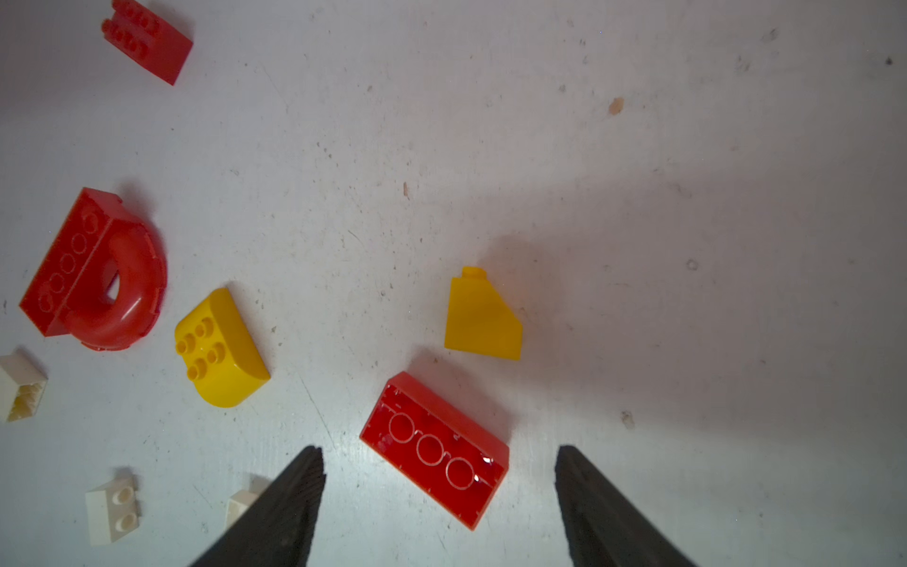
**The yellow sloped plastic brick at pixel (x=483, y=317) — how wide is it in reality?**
I'd put it at 1.1 inches.

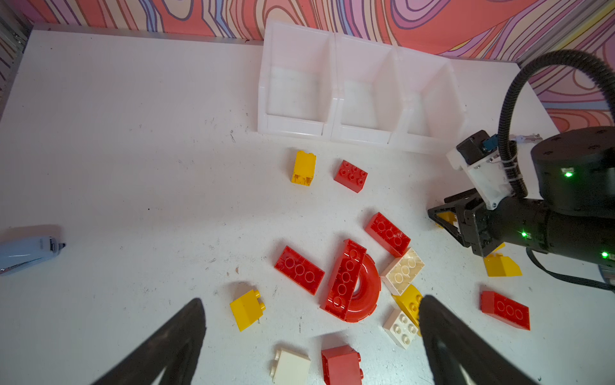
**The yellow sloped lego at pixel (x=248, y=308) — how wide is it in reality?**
I'd put it at 1.3 inches.

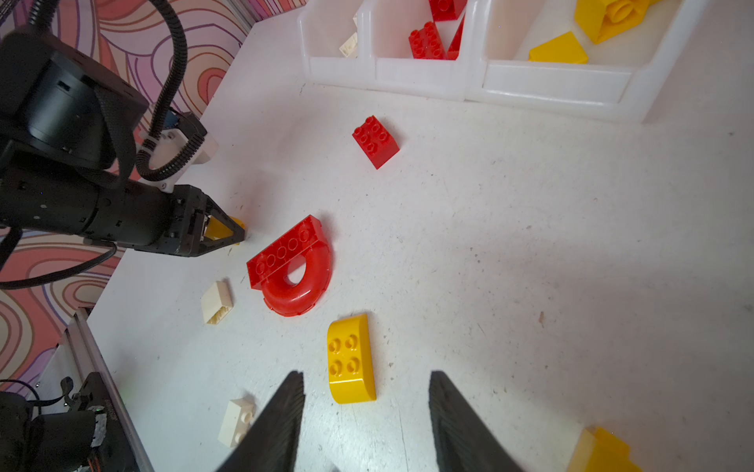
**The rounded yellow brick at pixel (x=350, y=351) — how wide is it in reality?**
I'd put it at 1.4 inches.

